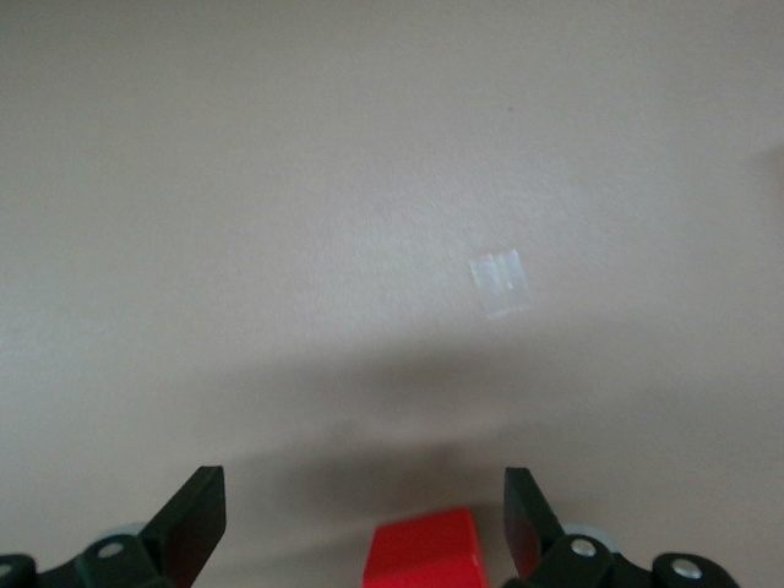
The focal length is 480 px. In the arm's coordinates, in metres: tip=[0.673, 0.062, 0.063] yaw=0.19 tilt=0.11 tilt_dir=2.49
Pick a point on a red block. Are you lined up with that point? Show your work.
Red block: pixel (431, 550)
Where the gripper would land: (387, 422)
Error right in the picture ≈ 0.023 m
Error up in the picture ≈ -0.047 m
Picture right, in the arm's axes = (cos(yaw), sin(yaw)) = (cos(0.19), sin(0.19)) = (0.982, 0.189)
Picture up, in the arm's axes = (-sin(yaw), cos(yaw)) = (-0.189, 0.982)
Move = error right × picture right + error up × picture up = 0.023 × (0.982, 0.189) + (-0.047) × (-0.189, 0.982) = (0.031, -0.042) m
Goal = tip + move = (0.673, 0.062) + (0.031, -0.042) = (0.704, 0.020) m
Distance to move = √(0.031² + (-0.042)²) = 0.052 m
Lined up (within 0.02 m)? 0.052 ≥ 0.02, so no
